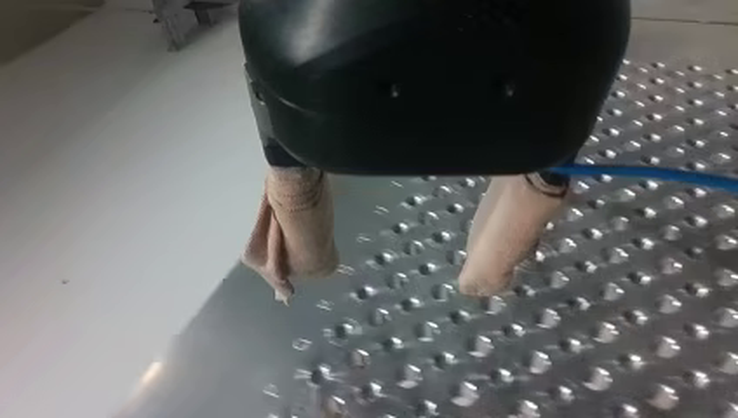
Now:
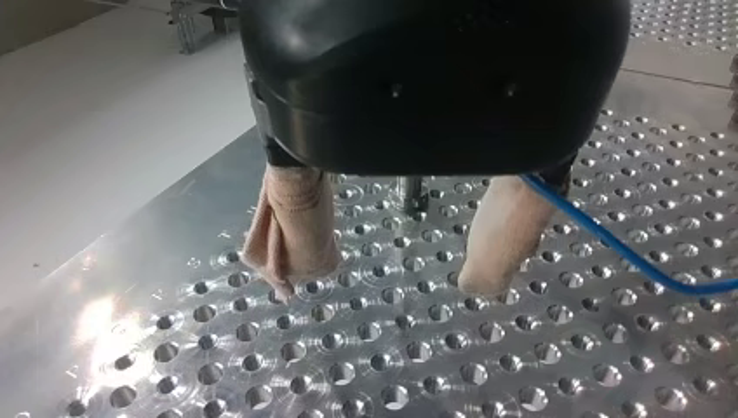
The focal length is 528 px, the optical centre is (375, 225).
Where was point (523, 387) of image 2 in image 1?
[715, 356]
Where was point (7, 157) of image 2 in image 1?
[14, 177]
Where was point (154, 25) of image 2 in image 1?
[136, 25]
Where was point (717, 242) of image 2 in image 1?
out of view
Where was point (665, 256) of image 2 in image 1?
out of view
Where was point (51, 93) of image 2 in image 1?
[45, 107]
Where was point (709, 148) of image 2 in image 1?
out of view
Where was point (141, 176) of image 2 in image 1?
[153, 181]
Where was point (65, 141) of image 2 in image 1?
[69, 155]
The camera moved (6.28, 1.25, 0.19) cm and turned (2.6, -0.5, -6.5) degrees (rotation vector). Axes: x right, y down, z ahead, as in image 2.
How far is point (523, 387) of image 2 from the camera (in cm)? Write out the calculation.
Same point in image 1: (715, 356)
Lens distortion: small
Without the rotation = (715, 356) rotated by (-2.6, 0.5, 6.5) degrees = (708, 421)
Parallax in x = 708 - 523 = 185 px
Pixels from centre = 708 - 375 = 333 px
Depth = (focal length * move right - pixels from centre * move ahead) / parallax = (528 * 6.28 - 333 * 0.19) / 185 = (3315.84 - 63.27) / 185 = 3252.57 / 185 = 17.6 cm
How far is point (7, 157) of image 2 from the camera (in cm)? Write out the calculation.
Same point in image 1: (14, 177)
Lens distortion: small
Without the rotation = (14, 177) rotated by (-2.6, 0.5, 6.5) degrees = (29, 161)
Parallax in x = 29 - 7 = 22 px
Pixels from centre = 29 - 375 = -346 px
Depth = (focal length * move right - pixels from centre * move ahead) / parallax = (528 * 6.28 - (-346) * 0.19) / 22 = (3315.84 - (-65.74)) / 22 = 3381.58 / 22 = 153.7 cm
